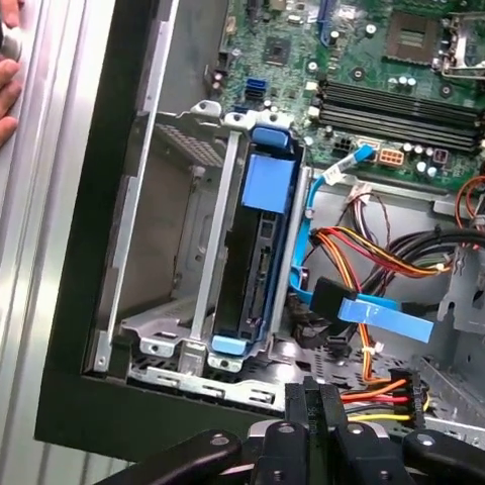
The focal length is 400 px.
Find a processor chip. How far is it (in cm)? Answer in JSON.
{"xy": [410, 42], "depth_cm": 33.5}
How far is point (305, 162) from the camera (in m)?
0.216
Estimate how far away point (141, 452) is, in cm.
18.5
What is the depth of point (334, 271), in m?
0.349
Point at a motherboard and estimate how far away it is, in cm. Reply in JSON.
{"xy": [350, 68], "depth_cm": 33.7}
